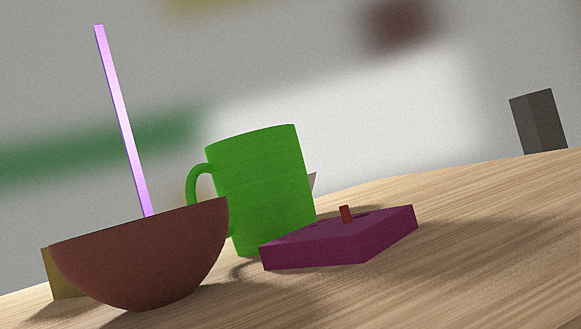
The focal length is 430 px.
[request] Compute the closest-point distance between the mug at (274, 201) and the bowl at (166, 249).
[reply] 16 mm.
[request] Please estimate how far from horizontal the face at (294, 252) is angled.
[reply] 90°.
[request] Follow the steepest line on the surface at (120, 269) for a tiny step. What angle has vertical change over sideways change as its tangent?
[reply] 67°.
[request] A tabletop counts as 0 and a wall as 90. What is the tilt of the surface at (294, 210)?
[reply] 86°.
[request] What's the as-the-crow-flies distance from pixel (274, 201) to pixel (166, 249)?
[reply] 146 mm.
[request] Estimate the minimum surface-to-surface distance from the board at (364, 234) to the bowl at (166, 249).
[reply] 25 mm.
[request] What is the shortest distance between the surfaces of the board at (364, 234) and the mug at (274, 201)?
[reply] 28 mm.
